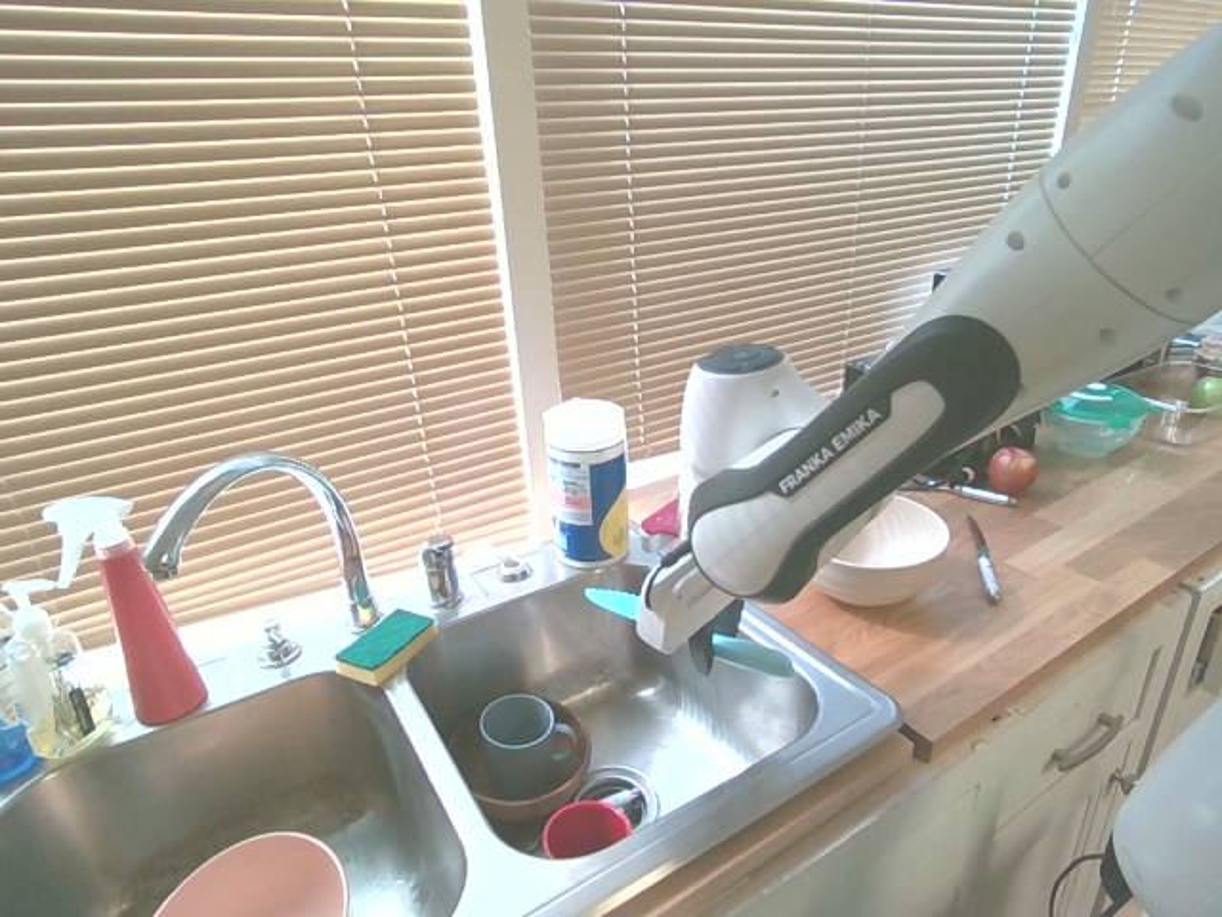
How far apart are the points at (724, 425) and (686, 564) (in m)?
0.144
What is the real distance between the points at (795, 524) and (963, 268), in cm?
17.9
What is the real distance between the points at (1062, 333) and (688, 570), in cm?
36.0
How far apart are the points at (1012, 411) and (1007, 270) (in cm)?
7.5
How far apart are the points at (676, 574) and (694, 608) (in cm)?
4.4
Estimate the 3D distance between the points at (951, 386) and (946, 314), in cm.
4.1
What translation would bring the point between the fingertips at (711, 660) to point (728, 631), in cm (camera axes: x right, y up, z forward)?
1.4, 3.6, -2.4
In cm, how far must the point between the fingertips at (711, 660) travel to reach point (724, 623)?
5.2
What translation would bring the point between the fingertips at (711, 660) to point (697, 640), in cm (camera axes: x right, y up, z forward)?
-1.9, 3.0, -4.0
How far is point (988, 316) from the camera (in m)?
0.400
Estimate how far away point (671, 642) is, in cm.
67.6
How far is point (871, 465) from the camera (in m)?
0.445
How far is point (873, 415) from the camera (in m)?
0.434
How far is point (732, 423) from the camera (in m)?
0.591
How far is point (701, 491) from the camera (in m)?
0.640
